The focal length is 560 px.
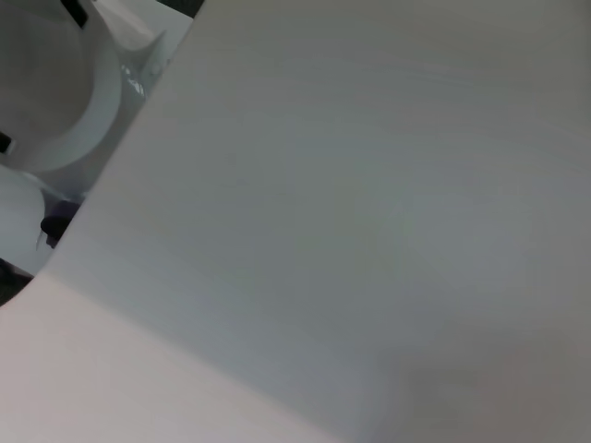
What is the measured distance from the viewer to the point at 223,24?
212 mm

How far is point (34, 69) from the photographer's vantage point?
1.828ft

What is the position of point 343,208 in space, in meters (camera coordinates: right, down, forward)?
(0.015, -0.005, 0.200)

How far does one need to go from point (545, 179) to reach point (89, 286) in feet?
0.543

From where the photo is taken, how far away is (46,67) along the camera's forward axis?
56.4 cm

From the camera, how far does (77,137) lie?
0.617m

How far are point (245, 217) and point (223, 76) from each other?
5.4cm

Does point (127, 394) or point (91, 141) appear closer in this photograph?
point (127, 394)

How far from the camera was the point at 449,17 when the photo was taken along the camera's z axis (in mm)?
213

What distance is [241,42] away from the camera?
8.31 inches

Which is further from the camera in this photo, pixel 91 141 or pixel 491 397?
pixel 91 141

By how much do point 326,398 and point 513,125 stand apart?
11.8 centimetres

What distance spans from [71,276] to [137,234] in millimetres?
26

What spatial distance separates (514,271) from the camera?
7.74 inches

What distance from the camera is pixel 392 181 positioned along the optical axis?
202 mm

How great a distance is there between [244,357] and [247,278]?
0.089ft

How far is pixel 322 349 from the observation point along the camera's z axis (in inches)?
7.56

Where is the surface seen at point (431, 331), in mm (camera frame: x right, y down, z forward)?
(45, 38, 193)

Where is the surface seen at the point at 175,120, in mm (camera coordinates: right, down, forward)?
(-46, -38, 205)

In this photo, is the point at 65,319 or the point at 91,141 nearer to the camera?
the point at 65,319
